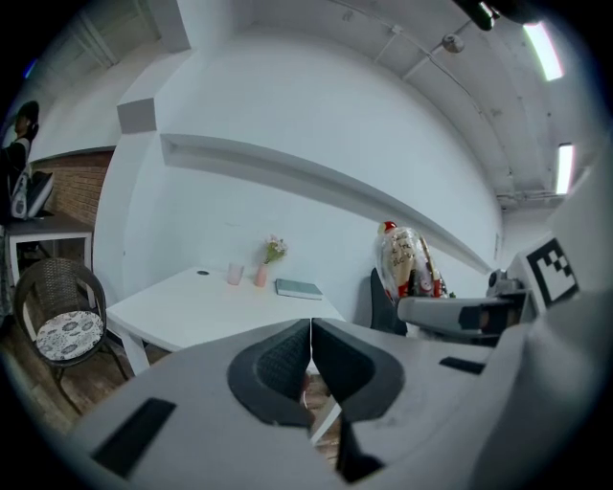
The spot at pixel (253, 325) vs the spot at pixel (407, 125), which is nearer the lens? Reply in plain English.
The spot at pixel (253, 325) is closer to the camera.

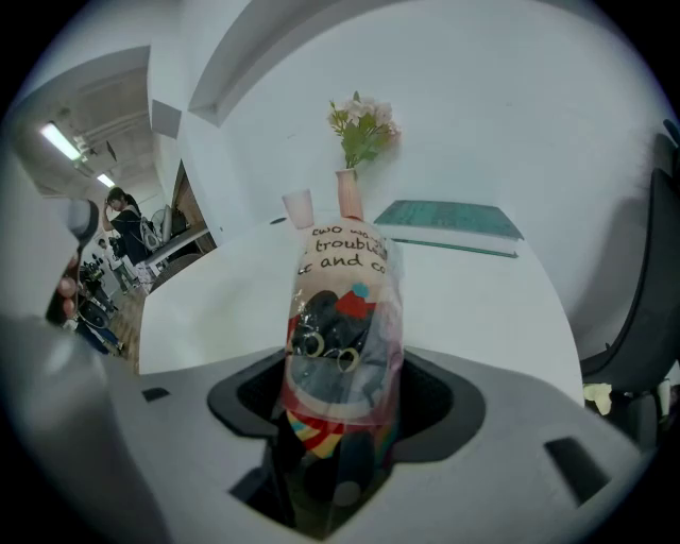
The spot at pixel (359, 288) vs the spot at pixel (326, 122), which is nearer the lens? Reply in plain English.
The spot at pixel (359, 288) is closer to the camera.

